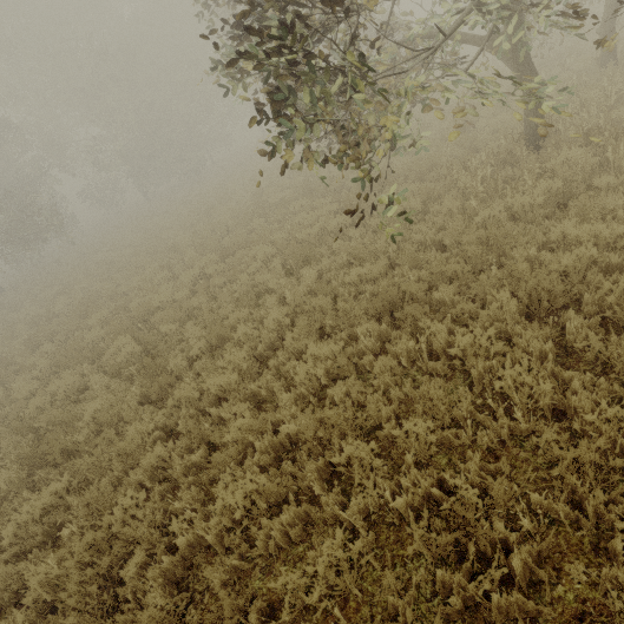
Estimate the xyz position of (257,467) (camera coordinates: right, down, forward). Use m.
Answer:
(-0.74, 2.11, 5.11)

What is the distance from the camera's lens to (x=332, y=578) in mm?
3385

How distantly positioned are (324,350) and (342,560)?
307 centimetres

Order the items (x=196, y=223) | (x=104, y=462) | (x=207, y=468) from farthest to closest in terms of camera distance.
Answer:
(x=196, y=223) > (x=104, y=462) > (x=207, y=468)

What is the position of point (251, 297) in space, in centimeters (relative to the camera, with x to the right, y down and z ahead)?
(-147, -35, 920)

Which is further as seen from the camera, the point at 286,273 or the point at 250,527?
the point at 286,273

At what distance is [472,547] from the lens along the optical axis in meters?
3.19

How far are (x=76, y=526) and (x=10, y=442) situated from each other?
397cm

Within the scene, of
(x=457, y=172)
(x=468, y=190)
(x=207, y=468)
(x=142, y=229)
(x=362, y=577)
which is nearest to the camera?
(x=362, y=577)

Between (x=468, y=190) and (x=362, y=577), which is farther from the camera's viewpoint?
(x=468, y=190)

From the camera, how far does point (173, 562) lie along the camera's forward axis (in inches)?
170

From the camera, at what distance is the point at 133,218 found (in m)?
29.4

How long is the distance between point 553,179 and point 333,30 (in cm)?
486

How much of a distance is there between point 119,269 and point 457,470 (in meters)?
17.0

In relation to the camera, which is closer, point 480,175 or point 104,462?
point 104,462

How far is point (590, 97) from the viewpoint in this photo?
919cm

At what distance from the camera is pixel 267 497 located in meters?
4.53

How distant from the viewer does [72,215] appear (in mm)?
31452

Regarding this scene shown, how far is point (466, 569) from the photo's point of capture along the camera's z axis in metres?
3.16

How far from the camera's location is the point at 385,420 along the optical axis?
15.8ft

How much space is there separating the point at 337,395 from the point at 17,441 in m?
7.49

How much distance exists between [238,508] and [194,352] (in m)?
3.92
